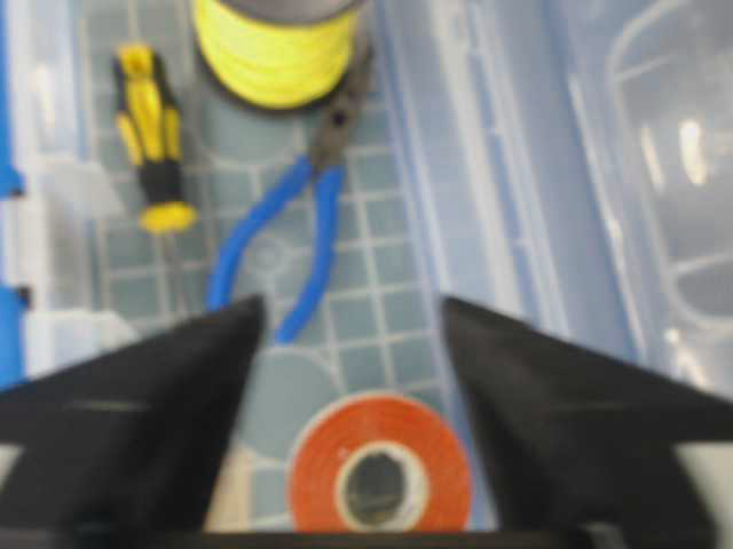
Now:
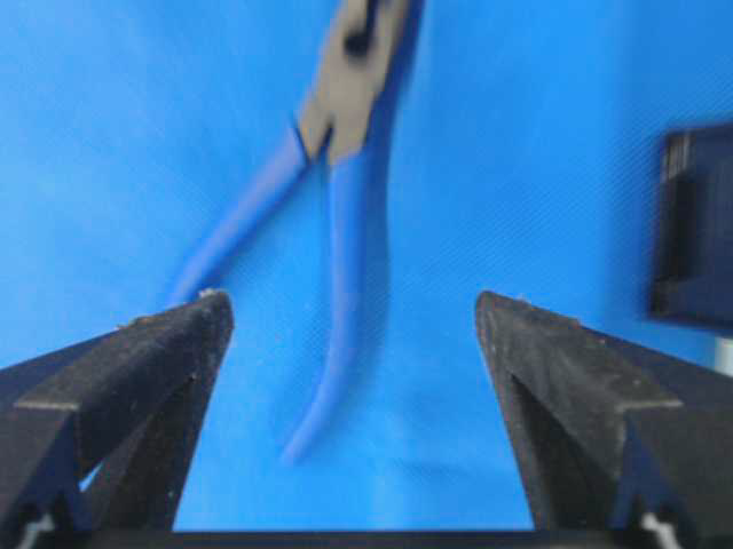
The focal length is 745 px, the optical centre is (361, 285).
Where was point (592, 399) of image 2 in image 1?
on the gripper
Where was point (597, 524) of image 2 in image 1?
on the gripper
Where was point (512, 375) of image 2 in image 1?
on the gripper
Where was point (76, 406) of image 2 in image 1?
on the gripper
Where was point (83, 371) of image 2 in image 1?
on the gripper
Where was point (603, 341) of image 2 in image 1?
on the gripper
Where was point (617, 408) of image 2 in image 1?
on the gripper
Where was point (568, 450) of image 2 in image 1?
on the gripper
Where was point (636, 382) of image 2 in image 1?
on the gripper
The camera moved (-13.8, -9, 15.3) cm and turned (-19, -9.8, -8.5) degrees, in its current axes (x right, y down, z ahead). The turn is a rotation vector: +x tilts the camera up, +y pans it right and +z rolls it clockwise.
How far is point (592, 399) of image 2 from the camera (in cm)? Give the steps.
In image 1: it moves with the camera, so can't triangulate
Estimated depth ≈ 10.5 cm
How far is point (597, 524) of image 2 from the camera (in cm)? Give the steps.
In image 1: it moves with the camera, so can't triangulate
Estimated depth ≈ 11.0 cm
